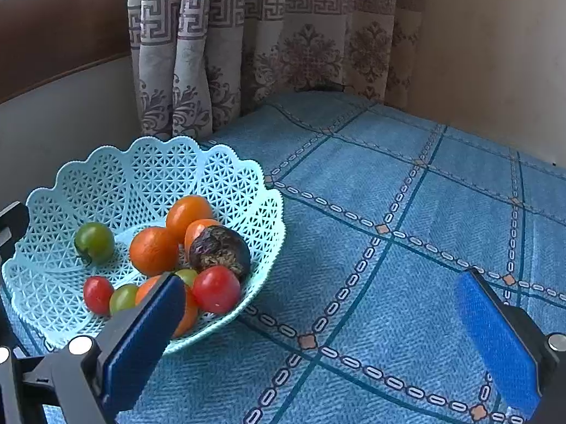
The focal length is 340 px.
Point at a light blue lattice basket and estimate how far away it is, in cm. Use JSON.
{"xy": [127, 190], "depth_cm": 27.7}
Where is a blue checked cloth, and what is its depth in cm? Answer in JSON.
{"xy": [348, 399], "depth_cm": 17.2}
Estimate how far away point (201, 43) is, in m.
0.30
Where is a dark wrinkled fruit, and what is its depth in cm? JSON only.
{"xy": [218, 244], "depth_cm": 20.5}
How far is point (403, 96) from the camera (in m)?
1.12
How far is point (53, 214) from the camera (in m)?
0.22
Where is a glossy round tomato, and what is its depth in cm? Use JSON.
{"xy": [215, 289], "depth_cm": 18.2}
